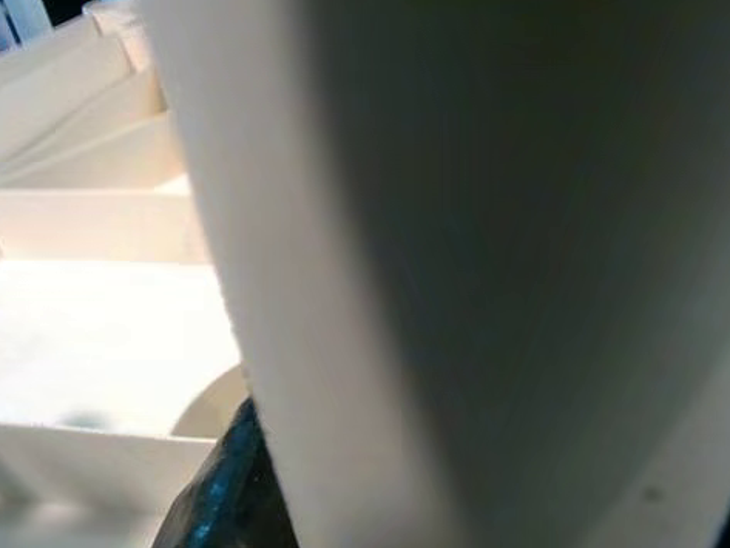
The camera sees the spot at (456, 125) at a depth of 0.05 m.
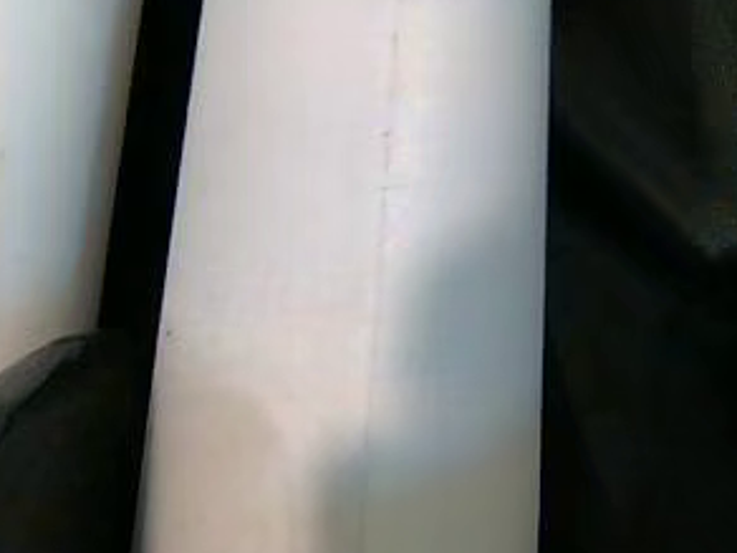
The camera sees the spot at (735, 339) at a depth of 0.10 m.
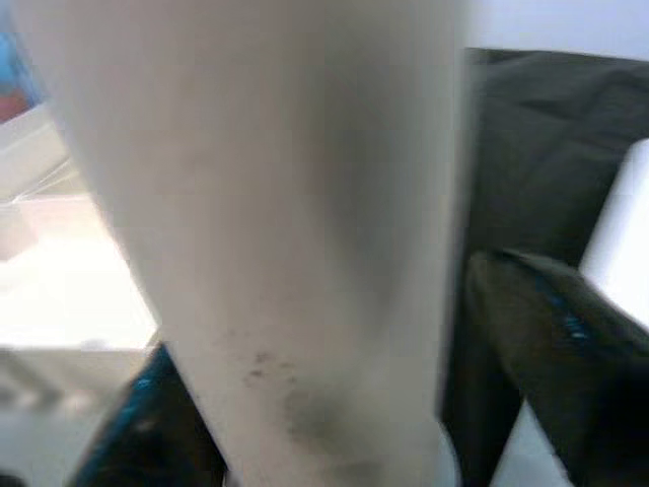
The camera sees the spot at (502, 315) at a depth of 0.08 m.
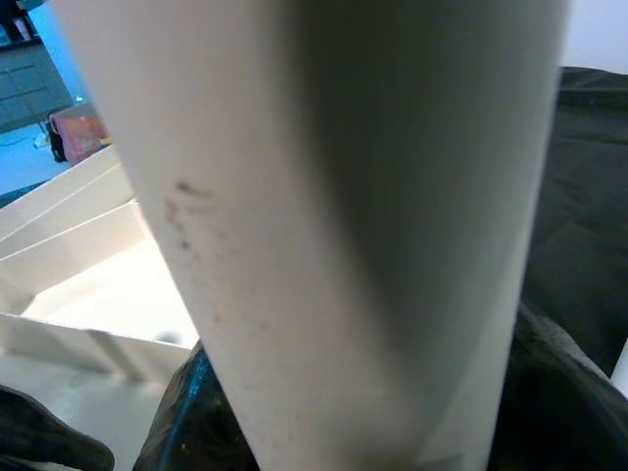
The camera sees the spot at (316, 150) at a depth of 0.05 m.
